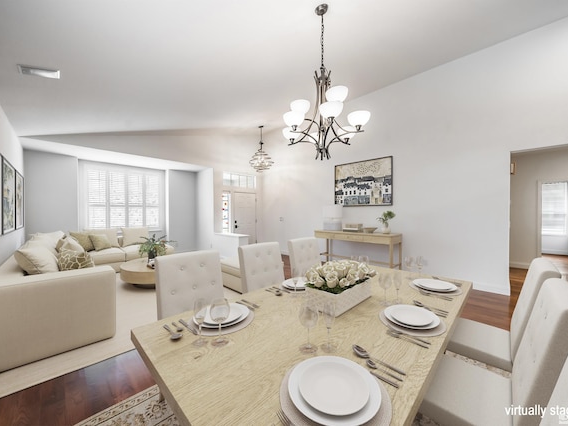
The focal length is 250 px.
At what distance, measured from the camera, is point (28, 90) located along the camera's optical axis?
244cm

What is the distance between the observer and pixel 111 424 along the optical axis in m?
1.40

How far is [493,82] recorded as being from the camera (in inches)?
137

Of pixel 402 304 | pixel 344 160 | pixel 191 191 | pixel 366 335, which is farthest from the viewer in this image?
pixel 191 191

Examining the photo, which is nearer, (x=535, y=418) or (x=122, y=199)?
(x=535, y=418)

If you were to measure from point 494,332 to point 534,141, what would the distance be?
9.83ft

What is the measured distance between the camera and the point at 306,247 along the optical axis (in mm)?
2470

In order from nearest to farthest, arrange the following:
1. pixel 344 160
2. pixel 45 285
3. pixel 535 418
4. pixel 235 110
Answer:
1. pixel 535 418
2. pixel 45 285
3. pixel 235 110
4. pixel 344 160

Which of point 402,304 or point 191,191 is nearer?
point 402,304

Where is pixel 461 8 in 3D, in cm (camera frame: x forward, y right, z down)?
(259, 182, -210)

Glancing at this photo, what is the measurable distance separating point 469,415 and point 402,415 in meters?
0.51

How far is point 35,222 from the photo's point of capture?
4.63 m

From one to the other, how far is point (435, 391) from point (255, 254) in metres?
1.39

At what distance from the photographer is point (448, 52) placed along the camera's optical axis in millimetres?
3509

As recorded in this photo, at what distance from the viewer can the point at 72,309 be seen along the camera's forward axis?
6.77 ft

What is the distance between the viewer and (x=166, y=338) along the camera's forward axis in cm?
108

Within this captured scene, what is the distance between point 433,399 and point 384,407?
1.65 feet

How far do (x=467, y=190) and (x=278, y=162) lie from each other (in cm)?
411

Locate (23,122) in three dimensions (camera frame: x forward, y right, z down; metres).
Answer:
(3.22, -3.46, -1.20)

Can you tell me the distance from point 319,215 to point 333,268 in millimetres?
4303

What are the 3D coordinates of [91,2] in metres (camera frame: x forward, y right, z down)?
(1.60, -1.26, -1.38)

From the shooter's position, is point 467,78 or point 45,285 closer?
point 45,285

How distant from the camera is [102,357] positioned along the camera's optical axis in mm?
2011
